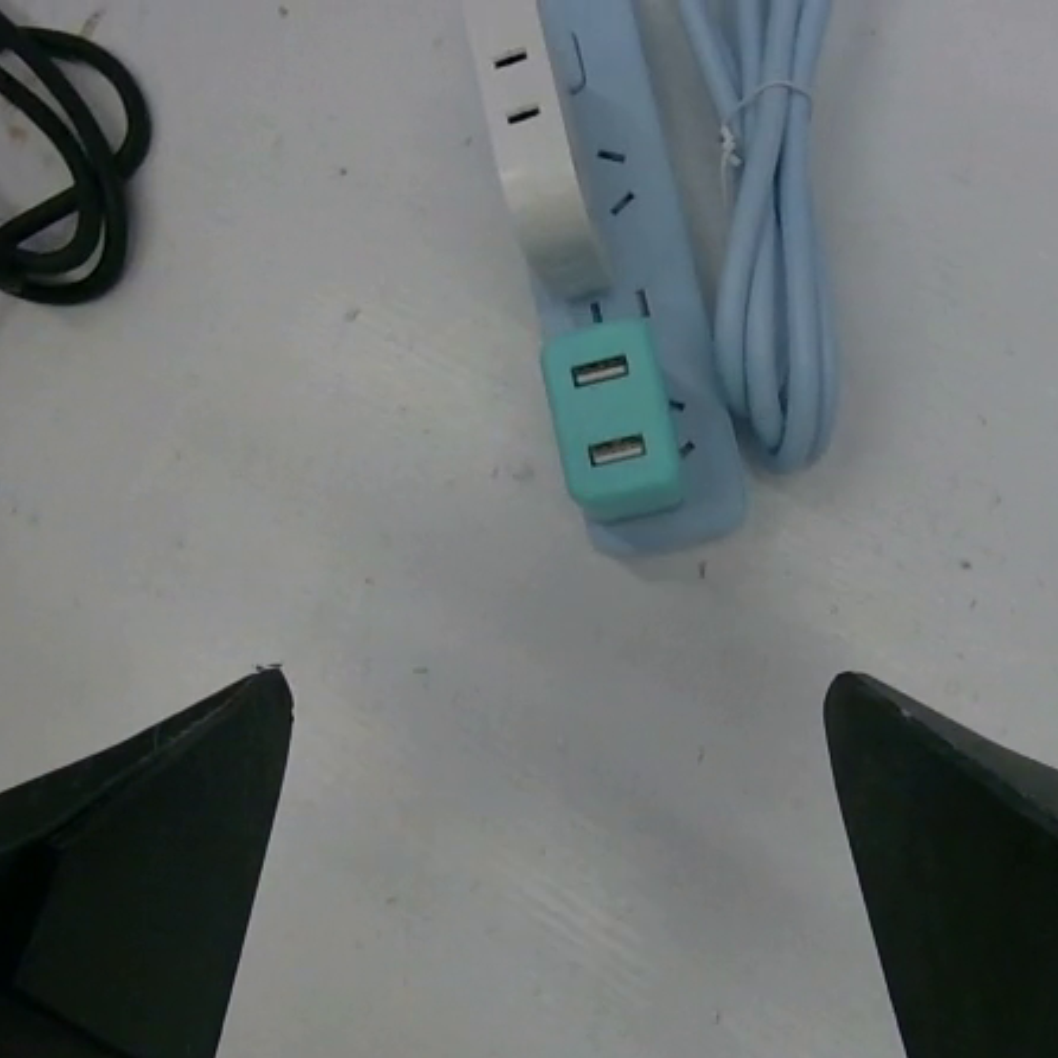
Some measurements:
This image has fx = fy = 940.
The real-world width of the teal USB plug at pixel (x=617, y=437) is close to 1.0 inches.
